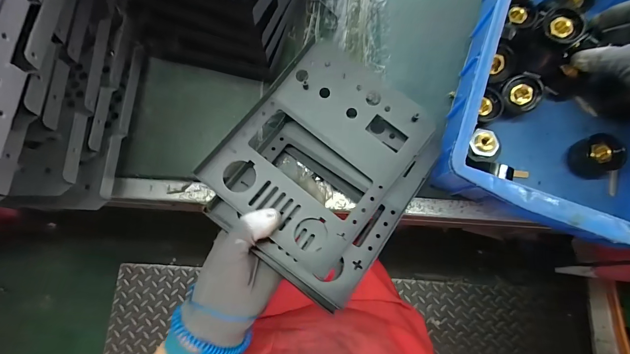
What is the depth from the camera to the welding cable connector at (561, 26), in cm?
29.3
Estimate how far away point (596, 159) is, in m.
0.29
